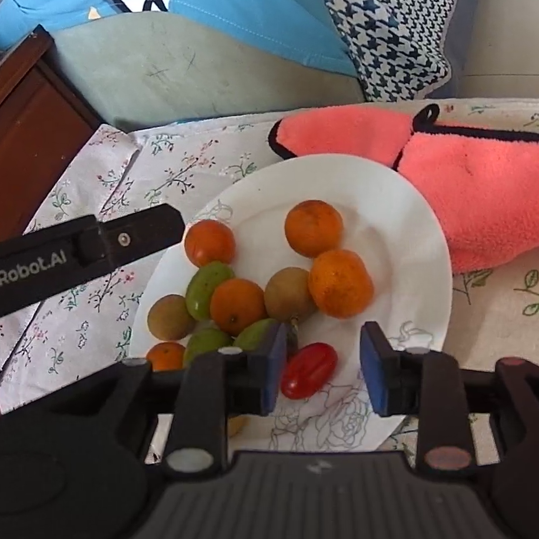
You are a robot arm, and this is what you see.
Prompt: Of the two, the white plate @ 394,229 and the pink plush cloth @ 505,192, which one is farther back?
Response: The white plate

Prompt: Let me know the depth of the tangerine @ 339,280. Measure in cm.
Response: 19.9 cm

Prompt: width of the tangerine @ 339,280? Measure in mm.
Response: 29 mm

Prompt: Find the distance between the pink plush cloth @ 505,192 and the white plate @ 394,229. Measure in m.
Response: 0.062 m

